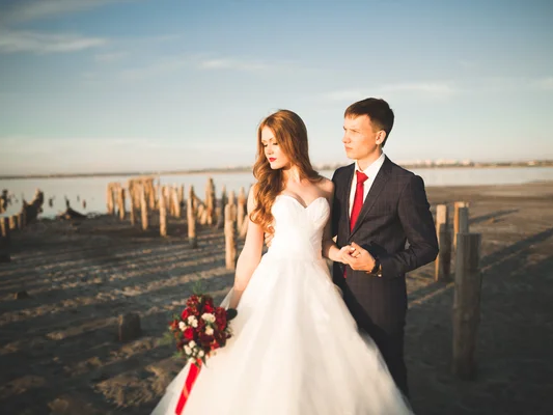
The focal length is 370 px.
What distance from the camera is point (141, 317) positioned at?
7.22 m

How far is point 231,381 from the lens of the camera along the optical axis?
8.80 ft

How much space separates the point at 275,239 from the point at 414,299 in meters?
5.65

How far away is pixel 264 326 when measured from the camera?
273cm

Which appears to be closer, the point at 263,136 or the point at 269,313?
the point at 269,313

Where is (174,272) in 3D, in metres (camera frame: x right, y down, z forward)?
(-2.88, 1.84, 10.62)

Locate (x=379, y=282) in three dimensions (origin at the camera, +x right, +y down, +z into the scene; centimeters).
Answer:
(83, 61, 301)

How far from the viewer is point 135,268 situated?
440 inches

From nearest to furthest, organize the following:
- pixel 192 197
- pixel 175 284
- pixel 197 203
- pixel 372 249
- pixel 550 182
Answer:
pixel 372 249 < pixel 175 284 < pixel 192 197 < pixel 197 203 < pixel 550 182

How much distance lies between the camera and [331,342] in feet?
8.76

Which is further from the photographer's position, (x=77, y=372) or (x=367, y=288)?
(x=77, y=372)

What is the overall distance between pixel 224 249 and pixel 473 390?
1018cm

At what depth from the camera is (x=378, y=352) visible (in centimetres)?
277

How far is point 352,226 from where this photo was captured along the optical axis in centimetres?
312

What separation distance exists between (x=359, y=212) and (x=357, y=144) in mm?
553

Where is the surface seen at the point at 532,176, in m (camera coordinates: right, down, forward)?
(38.00, -4.54, 55.00)

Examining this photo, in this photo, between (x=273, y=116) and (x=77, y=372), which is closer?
(x=273, y=116)

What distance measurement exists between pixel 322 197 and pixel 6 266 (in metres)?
12.3

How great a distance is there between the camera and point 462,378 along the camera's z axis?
4.71m

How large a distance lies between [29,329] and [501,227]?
52.5 ft

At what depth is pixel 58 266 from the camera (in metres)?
11.6

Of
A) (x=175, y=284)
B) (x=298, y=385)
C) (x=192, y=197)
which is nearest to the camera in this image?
(x=298, y=385)

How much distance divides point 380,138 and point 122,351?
510 centimetres
